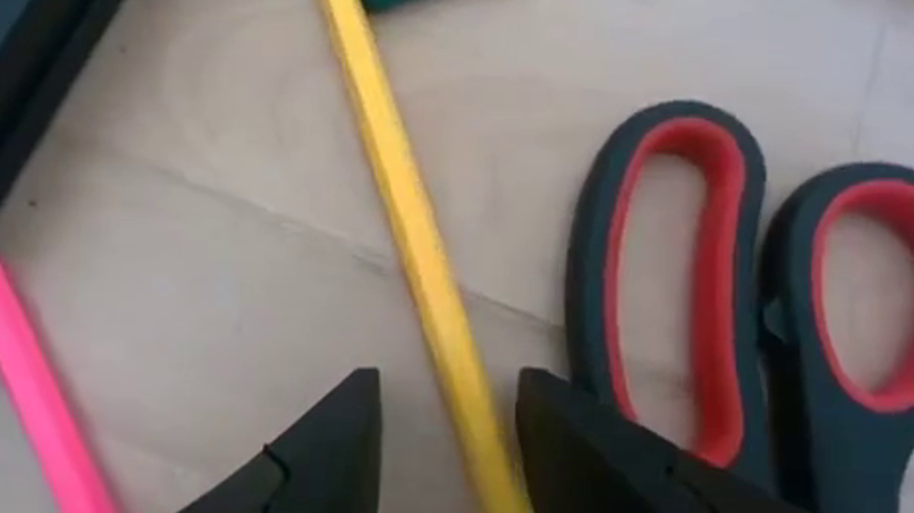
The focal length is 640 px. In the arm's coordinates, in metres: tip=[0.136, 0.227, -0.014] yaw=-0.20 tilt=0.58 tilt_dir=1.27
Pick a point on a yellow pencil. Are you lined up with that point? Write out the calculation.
Yellow pencil: pixel (409, 243)
Going straight down, the gripper lands at: (453, 401)
Gap right in the image ~ -0.007 m
Gap up in the image ~ 0.028 m
Image right, in the arm's axes = (cos(yaw), sin(yaw)) = (cos(-0.20), sin(-0.20)) = (0.980, -0.199)
Image up, in the arm's axes = (-sin(yaw), cos(yaw)) = (0.199, 0.980)
Move = gap right * image right + gap up * image up = -0.007 * (0.980, -0.199) + 0.028 * (0.199, 0.980) = (-0.001, 0.029) m
Target = tip + move = (0.136, 0.227) + (-0.001, 0.029) = (0.135, 0.256) m
Length of the move = sqrt((-0.001)**2 + 0.029**2) = 0.029 m
Lined up (within 0.02 m)? 0.029 >= 0.02, so no
